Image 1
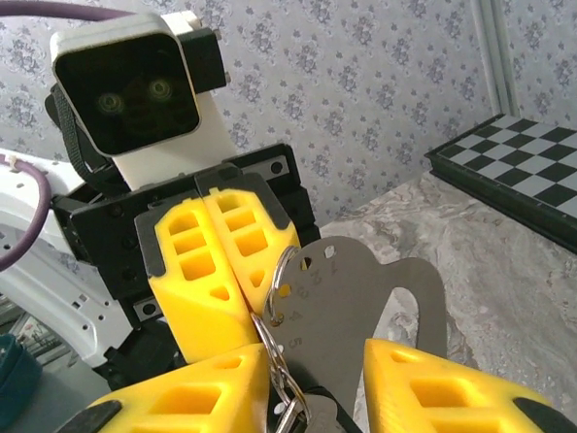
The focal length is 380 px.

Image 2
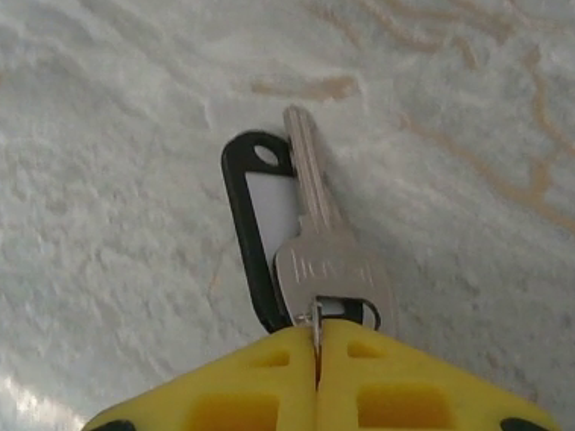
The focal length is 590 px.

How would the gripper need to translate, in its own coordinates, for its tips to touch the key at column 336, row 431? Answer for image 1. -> Estimate: 0.006 m right, 0.024 m down and 0.002 m back.
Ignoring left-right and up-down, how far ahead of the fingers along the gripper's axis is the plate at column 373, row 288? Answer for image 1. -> 0.029 m or so.
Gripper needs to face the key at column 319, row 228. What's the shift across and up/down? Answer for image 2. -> The offset is 0.001 m right and 0.005 m up.
